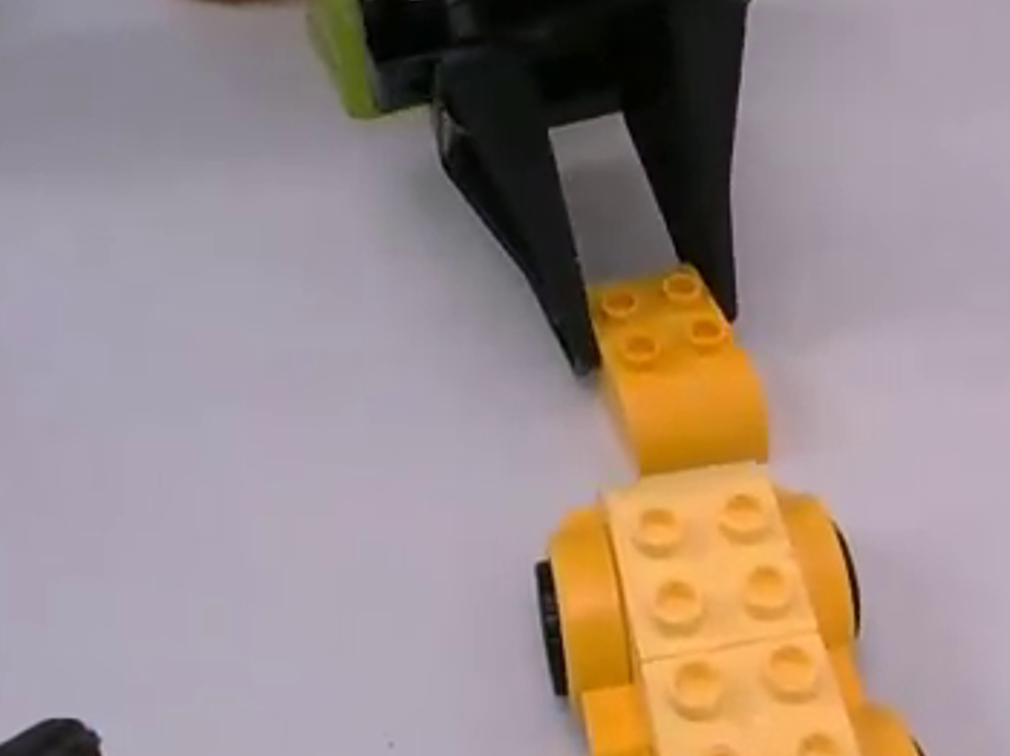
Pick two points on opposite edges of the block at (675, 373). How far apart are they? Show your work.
Real size ≈ 3.3 cm
Edge pixels: (605, 388), (747, 359)
Size in the image = sqrt((747 - 605)^2 + (388 - 359)^2) = 145 px
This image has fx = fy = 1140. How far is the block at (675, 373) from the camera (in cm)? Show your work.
Depth = focal length * real size / size in the image = 1140 * 3.3 / 145 = 25.9 cm
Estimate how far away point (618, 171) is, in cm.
35.0
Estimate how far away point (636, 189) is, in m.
0.343
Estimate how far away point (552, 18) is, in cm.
25.8
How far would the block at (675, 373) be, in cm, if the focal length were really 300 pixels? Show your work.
Depth = focal length * real size / size in the image = 300 * 3.3 / 145 = 6.8 cm
